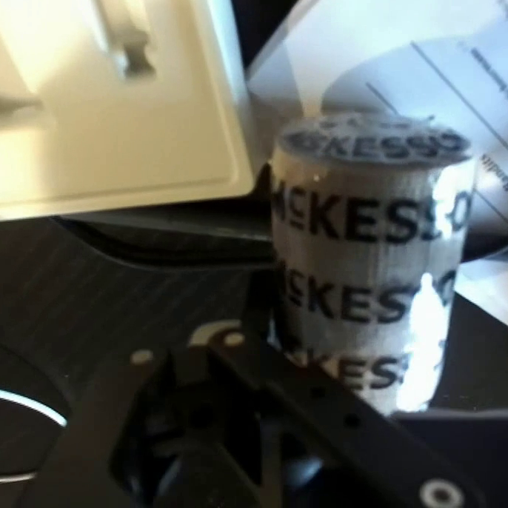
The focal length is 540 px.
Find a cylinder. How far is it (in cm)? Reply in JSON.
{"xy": [371, 172], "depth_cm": 11.1}
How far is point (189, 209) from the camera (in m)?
0.174
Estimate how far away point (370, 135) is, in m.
0.128
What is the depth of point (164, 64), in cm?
13.2
